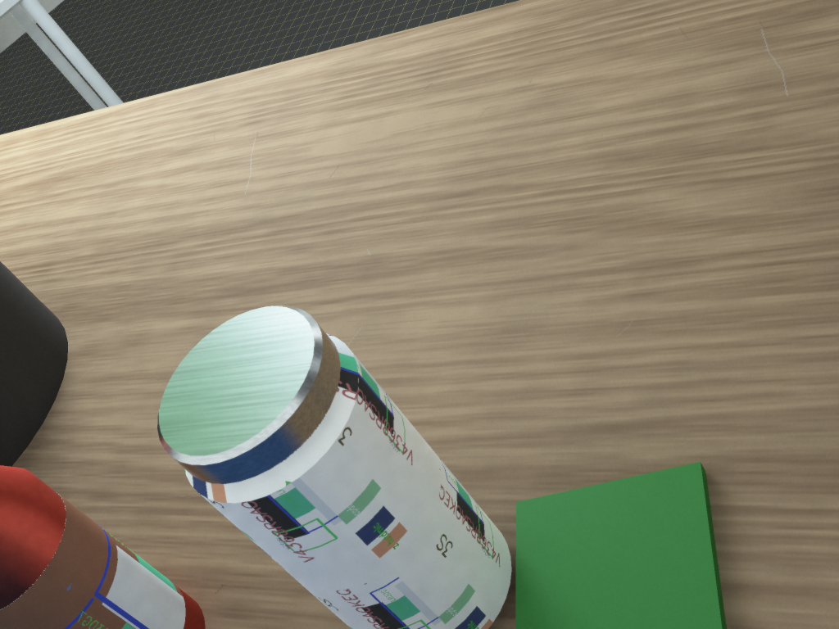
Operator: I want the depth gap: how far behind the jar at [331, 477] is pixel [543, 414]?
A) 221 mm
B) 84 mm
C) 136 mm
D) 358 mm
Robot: C
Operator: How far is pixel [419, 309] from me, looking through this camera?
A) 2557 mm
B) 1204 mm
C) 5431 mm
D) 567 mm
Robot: D
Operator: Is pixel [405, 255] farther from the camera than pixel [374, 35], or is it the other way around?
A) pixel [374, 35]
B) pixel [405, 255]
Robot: A
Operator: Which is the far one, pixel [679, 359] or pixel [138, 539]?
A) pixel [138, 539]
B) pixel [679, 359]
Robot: A
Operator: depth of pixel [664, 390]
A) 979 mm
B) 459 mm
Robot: B
